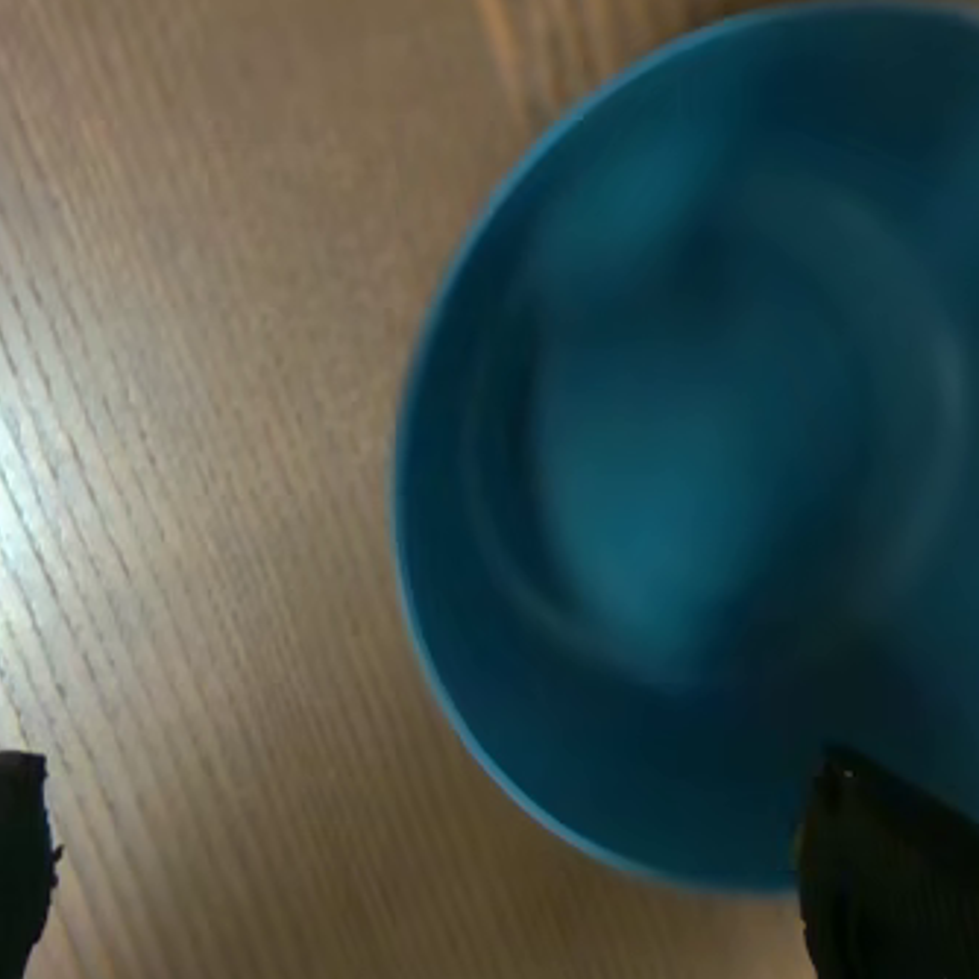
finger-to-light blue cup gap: 18.4 centimeters
